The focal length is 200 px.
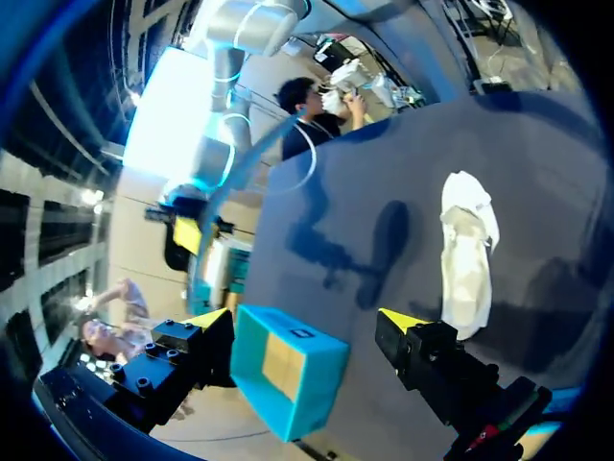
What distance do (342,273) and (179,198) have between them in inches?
16.39

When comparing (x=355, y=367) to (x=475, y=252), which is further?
(x=355, y=367)

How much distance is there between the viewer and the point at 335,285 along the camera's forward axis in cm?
52.7

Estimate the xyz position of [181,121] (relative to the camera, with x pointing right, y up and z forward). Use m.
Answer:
(-0.960, 0.888, 1.186)

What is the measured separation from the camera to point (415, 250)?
1.240ft

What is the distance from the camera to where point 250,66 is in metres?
1.80

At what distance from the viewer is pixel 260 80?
6.354ft

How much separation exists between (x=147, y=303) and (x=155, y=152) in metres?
1.66

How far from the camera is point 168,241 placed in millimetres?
244

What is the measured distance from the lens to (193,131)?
127.7 centimetres

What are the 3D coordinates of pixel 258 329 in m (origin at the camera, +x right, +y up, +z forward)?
(-0.170, -0.346, 0.675)

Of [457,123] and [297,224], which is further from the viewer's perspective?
[297,224]

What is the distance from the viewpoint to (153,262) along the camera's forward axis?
172.1 cm

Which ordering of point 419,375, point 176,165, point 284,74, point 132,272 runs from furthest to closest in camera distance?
point 284,74 → point 132,272 → point 176,165 → point 419,375

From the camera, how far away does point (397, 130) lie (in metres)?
0.47

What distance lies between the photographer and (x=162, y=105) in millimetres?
1017

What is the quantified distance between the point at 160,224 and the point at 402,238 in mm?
2131

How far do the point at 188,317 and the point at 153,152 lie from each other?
188.4cm

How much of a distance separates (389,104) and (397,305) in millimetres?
1673

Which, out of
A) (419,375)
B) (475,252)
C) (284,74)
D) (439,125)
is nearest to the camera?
(419,375)

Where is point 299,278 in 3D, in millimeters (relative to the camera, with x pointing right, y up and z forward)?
(-17, -139, 652)

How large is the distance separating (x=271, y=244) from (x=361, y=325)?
1.723ft

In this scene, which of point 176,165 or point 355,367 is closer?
point 355,367
